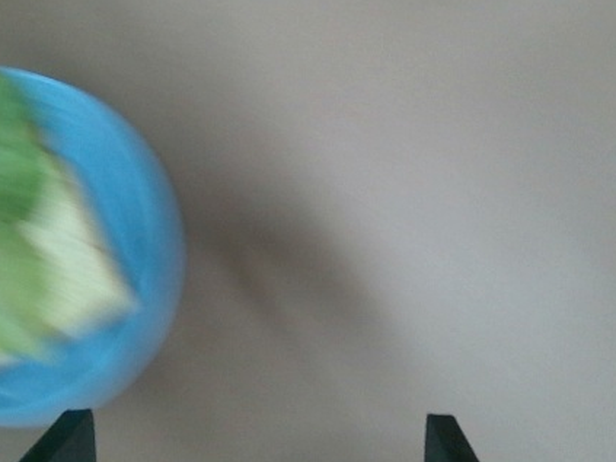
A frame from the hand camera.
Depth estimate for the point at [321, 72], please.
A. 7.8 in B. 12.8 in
B
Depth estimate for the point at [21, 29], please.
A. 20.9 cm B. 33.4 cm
B
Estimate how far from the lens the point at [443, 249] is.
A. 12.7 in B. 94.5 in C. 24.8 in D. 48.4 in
A
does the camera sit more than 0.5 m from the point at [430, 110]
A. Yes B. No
B
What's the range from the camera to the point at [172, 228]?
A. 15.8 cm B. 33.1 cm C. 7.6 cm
B
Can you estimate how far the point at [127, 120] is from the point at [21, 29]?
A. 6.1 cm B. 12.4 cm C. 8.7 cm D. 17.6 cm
C
